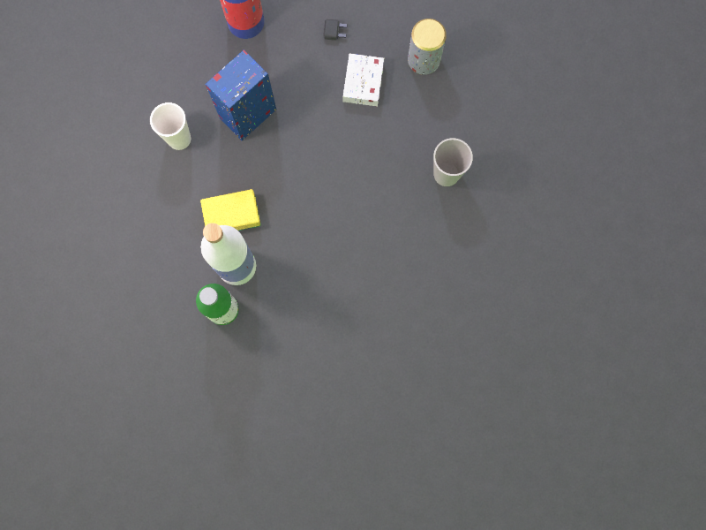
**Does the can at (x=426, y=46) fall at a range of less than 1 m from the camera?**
No.

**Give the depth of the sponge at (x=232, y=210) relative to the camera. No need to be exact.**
1.7 m.

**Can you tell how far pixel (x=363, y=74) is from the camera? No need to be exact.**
1.7 m.

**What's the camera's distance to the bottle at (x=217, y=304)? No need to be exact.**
1.5 m.

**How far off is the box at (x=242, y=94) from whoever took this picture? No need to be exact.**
1.6 m.

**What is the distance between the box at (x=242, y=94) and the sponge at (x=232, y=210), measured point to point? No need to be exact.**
0.2 m.

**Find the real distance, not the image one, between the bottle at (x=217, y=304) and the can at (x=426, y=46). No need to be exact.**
0.6 m.

